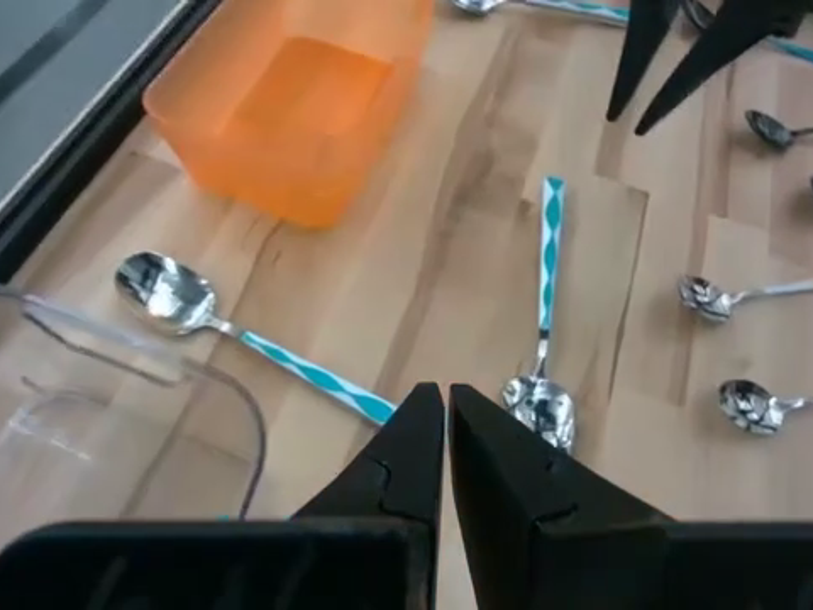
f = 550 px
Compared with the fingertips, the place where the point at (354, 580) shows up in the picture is lower.
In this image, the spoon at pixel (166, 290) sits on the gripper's left.
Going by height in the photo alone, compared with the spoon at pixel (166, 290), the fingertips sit lower.
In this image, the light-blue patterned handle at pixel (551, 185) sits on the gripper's right.
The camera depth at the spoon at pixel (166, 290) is 31 cm.
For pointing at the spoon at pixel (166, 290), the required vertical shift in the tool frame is down.
